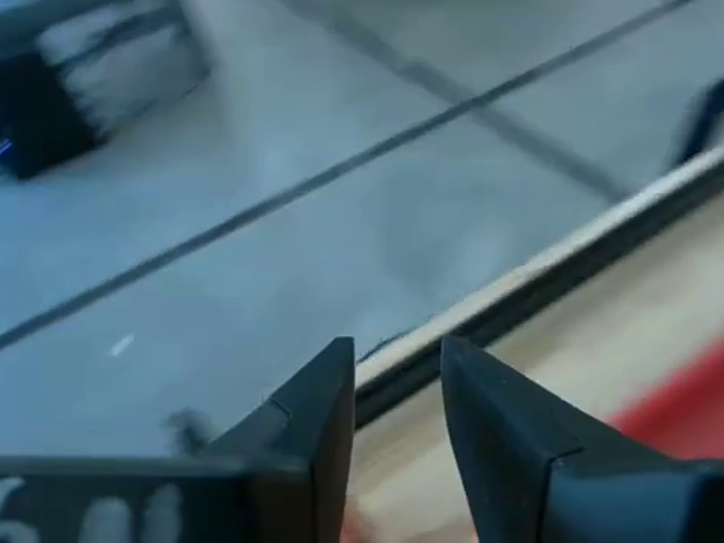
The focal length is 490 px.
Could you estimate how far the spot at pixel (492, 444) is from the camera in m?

0.08

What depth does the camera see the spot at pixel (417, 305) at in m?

1.49

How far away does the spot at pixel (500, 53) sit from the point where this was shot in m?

2.39

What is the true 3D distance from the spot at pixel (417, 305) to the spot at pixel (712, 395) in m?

1.18

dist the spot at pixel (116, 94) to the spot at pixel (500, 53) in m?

2.02

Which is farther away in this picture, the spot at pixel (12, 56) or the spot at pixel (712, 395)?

spot at pixel (12, 56)

